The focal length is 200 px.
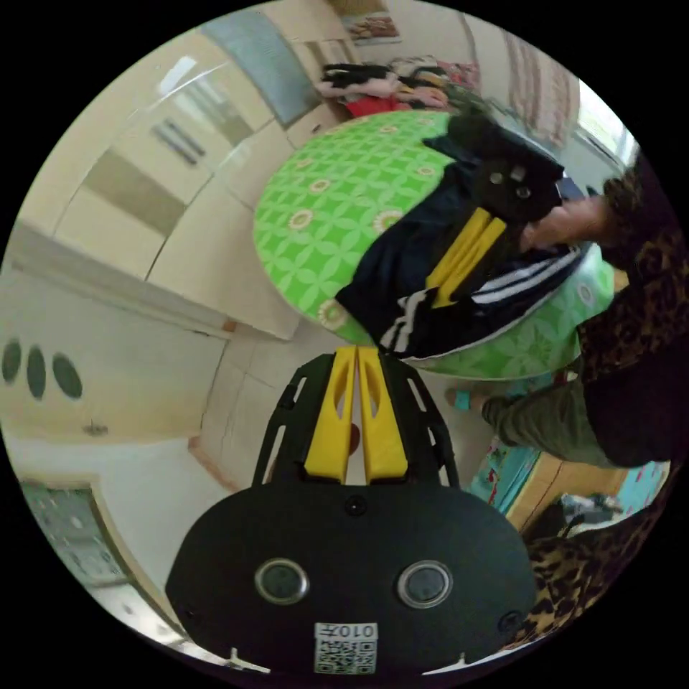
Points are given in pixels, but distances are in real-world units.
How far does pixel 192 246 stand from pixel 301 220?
1.751 feet

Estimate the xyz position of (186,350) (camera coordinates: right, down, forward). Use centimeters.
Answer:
(-133.2, -0.5, 135.9)

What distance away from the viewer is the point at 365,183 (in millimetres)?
481

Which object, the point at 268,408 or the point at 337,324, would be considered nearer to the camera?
the point at 337,324

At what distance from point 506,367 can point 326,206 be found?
61.1cm

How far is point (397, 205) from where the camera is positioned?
1.439ft

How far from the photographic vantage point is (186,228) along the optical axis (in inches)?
22.28

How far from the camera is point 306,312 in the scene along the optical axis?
1.443 feet

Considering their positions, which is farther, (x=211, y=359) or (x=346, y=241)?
(x=211, y=359)

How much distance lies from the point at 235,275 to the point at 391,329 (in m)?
0.911

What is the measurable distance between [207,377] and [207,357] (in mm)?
210

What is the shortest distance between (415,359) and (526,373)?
24.1 centimetres

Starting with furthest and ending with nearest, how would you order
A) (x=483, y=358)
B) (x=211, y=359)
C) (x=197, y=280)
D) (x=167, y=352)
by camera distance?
(x=211, y=359), (x=167, y=352), (x=197, y=280), (x=483, y=358)

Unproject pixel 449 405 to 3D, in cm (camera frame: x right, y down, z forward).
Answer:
(62.7, 32.7, 110.1)

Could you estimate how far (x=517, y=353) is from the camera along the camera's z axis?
313mm

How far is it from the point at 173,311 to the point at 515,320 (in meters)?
1.823

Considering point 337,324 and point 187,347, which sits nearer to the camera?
point 337,324

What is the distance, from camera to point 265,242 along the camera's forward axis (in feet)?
1.723

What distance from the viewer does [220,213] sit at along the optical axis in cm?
67.0

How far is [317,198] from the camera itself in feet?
1.681

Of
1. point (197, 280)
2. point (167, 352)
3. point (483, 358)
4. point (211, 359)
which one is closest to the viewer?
point (483, 358)

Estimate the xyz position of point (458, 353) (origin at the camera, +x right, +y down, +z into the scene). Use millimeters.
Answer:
(212, 4, 346)

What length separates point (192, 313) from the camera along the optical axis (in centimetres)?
129.1
